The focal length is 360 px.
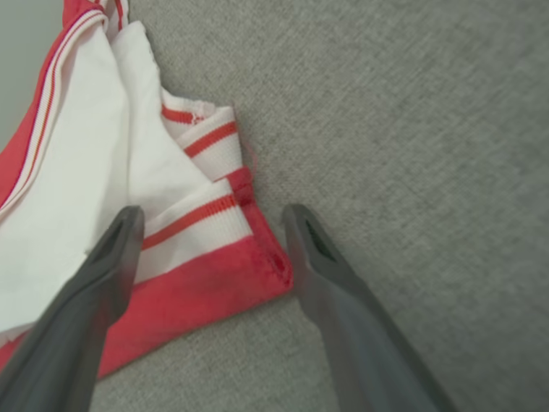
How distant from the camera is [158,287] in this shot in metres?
0.109

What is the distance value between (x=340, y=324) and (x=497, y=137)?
49 mm

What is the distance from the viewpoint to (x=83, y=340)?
6.5 centimetres

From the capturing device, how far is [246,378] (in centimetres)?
10.3

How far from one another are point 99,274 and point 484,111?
0.089m

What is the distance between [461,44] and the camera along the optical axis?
84 millimetres

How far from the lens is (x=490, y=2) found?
8.2 cm

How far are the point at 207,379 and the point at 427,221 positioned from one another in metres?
0.076

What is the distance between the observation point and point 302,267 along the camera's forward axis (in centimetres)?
8.5

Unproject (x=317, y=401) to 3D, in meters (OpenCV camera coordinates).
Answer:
(0.010, 0.048, 0.094)

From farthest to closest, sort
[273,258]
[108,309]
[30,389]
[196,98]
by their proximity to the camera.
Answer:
[196,98] → [273,258] → [108,309] → [30,389]

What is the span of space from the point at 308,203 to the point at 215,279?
33 mm

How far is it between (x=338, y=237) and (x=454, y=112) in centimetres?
3.7

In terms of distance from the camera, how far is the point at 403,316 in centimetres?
8.6

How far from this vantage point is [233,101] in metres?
0.114

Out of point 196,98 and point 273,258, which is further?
point 196,98

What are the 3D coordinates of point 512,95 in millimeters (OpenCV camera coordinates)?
(47, -22, 79)

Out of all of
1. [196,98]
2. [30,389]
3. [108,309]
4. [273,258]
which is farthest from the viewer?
[196,98]

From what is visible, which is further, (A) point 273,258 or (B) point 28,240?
(B) point 28,240

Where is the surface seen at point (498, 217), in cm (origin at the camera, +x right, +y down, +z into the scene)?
(4.3, 0.2, 7.9)

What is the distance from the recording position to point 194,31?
13.2 cm

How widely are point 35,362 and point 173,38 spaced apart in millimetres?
127
